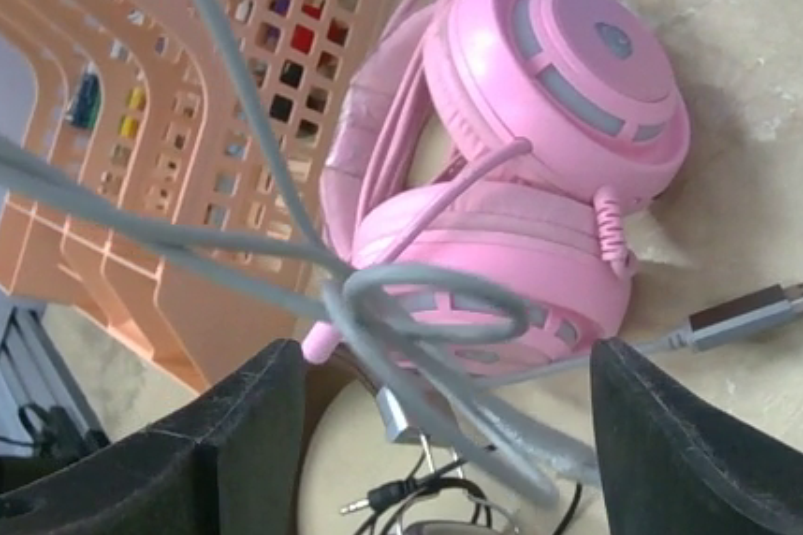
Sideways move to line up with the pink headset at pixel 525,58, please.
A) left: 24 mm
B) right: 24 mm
B) right: 24 mm
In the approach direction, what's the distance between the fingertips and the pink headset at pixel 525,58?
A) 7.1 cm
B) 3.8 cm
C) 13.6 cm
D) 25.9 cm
C) 13.6 cm
